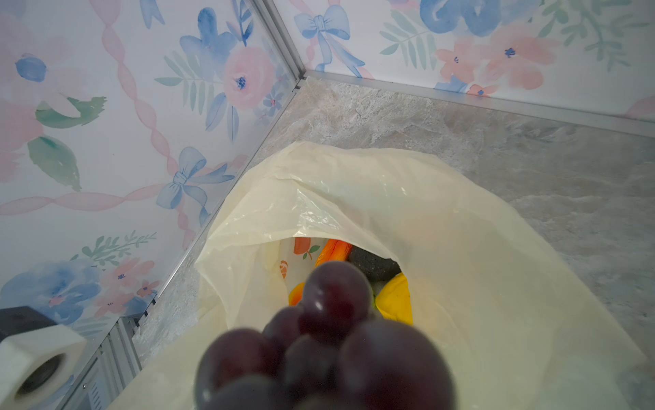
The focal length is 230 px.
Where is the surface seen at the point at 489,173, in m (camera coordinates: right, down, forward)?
(0.252, -0.042, 0.321)

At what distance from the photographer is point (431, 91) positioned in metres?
0.41

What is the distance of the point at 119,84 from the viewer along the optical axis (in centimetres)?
38.6

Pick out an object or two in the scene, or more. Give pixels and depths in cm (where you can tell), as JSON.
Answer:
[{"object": "dark avocado", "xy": [372, 262]}, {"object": "yellow fruit", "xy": [395, 301], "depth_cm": 25.6}]

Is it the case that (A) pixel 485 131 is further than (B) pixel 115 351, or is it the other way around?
(B) pixel 115 351

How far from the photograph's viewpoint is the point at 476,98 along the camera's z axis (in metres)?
0.38

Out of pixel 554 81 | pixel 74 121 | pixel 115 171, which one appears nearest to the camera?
pixel 554 81

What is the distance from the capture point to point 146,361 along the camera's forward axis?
18.14 inches

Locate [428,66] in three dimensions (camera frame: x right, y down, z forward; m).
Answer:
(0.207, -0.227, 0.398)

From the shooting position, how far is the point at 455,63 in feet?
1.21

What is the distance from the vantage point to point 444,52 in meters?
0.36

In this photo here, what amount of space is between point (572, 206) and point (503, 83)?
0.630 feet

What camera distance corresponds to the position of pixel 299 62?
597 millimetres

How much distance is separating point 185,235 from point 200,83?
33.6 centimetres

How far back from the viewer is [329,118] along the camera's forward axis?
0.49m

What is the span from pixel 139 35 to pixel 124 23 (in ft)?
0.07

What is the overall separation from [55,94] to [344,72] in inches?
20.30

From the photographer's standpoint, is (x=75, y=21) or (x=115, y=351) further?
(x=115, y=351)
